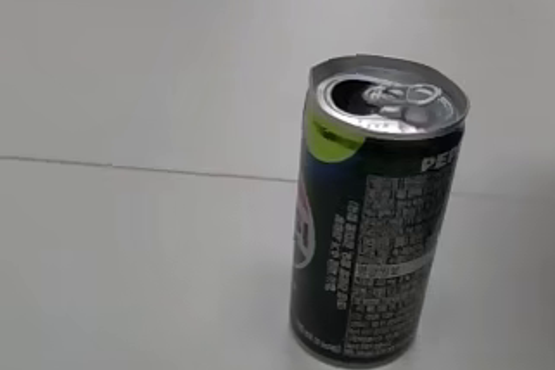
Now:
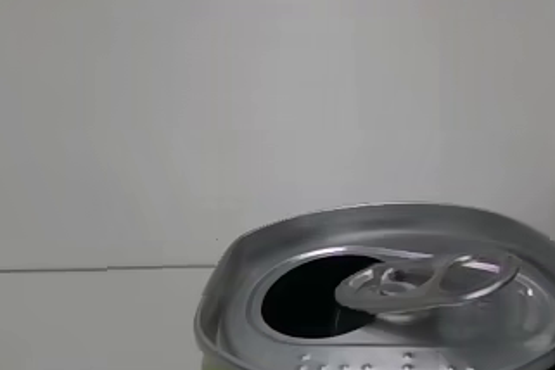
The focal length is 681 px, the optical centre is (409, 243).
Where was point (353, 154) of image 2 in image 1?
hidden
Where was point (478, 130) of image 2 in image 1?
hidden
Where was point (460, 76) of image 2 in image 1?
hidden
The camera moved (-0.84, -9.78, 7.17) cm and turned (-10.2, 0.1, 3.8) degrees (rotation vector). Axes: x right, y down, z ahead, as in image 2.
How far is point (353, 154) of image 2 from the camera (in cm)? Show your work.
Match in image 1: hidden, so can't triangulate
Depth by eye ≈ 31.7 cm
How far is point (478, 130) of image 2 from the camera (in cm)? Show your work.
Match in image 1: hidden, so can't triangulate
Depth by eye ≈ 33.8 cm
